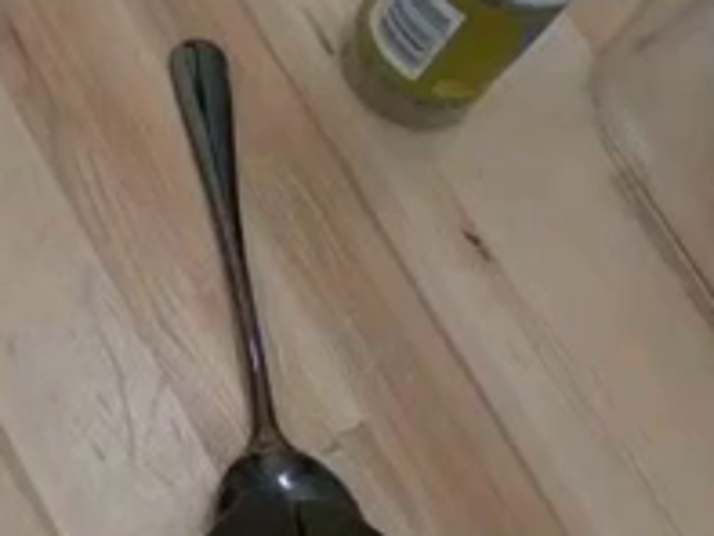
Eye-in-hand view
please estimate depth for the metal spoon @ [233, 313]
About 31.7 cm
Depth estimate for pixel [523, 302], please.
About 35.0 cm
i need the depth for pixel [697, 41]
About 38.6 cm
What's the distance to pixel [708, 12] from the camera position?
About 36.9 cm
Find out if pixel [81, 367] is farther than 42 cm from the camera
No
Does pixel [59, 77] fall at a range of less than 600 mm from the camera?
Yes
